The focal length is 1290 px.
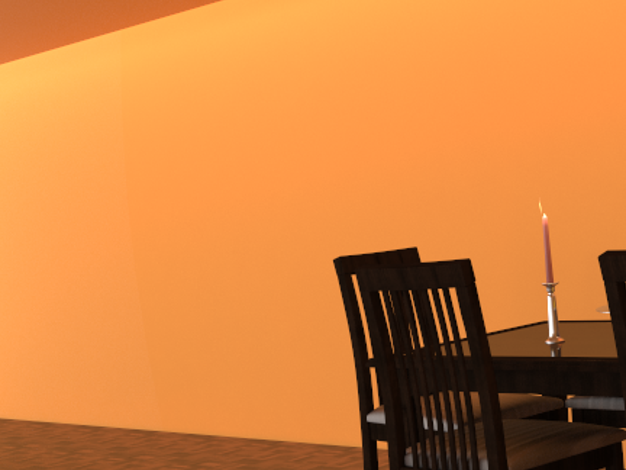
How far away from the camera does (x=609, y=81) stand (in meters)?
4.07

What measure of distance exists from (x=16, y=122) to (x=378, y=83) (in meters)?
2.45

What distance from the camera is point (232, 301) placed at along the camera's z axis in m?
5.44

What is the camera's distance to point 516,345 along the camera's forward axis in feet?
9.43

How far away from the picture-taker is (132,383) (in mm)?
5995

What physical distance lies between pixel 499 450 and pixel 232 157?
10.1 feet

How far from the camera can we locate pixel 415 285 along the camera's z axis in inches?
98.1

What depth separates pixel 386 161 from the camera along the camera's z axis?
4762mm

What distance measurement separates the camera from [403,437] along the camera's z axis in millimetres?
2648

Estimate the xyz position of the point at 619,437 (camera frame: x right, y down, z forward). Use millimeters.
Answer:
(645, 425, 2678)

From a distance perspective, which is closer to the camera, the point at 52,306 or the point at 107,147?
the point at 107,147

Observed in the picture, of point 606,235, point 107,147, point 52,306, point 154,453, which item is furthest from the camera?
point 52,306

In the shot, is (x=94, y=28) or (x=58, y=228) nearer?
(x=94, y=28)

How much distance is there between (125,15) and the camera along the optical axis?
15.8 feet

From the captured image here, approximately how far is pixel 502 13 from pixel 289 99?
1.07m

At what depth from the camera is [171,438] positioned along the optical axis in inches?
221

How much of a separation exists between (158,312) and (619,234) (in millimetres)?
2428

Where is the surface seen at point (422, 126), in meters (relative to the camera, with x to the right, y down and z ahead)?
(0.39, -0.38, 4.63)

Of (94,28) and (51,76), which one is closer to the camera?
(94,28)

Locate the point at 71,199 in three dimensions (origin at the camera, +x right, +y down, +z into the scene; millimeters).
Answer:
(-1161, -168, 6218)

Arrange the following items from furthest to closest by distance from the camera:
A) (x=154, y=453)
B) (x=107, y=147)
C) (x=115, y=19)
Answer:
1. (x=107, y=147)
2. (x=154, y=453)
3. (x=115, y=19)

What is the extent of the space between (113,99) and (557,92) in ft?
7.91

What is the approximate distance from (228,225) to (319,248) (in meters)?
0.54
